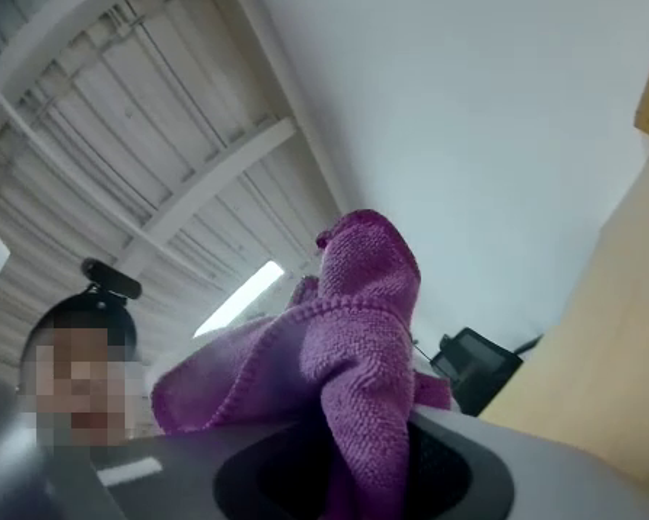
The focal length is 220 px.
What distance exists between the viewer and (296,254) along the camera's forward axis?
2.754m

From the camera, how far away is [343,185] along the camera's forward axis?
1988 mm

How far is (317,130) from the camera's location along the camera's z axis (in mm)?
1604

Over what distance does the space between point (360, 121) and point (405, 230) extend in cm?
82.4

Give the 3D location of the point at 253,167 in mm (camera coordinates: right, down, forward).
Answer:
(-629, -803, 1917)

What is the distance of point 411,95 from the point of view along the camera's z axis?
0.785m

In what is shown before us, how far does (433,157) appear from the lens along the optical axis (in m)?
0.919

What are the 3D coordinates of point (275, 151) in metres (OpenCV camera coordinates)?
(-0.453, -0.955, 1.933)

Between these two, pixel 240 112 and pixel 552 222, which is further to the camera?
pixel 240 112

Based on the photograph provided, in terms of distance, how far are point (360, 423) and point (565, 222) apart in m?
0.948

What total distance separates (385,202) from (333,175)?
0.573 m

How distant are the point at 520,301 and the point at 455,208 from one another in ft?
2.183

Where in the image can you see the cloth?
(360, 365)

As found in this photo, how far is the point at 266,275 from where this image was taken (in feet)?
6.206

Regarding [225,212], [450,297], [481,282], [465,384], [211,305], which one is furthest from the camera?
[211,305]

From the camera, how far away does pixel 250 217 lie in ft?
7.080

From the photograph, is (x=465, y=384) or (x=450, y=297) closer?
(x=465, y=384)

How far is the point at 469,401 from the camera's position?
73.8 centimetres
